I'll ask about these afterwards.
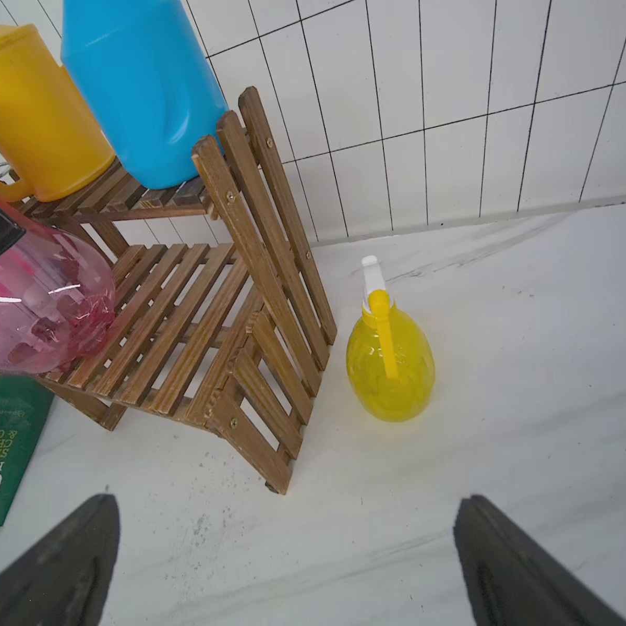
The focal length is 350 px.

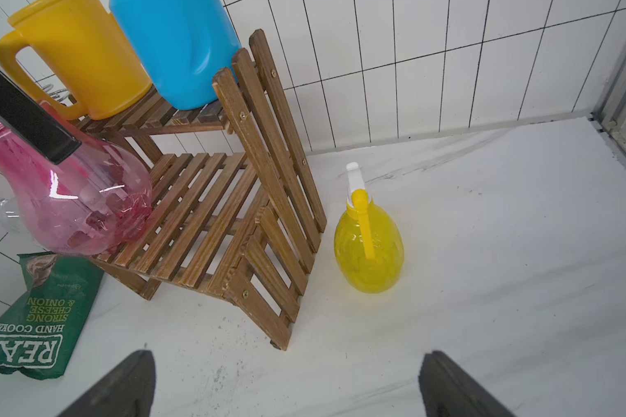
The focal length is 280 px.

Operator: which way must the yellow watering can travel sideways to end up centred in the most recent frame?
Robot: right
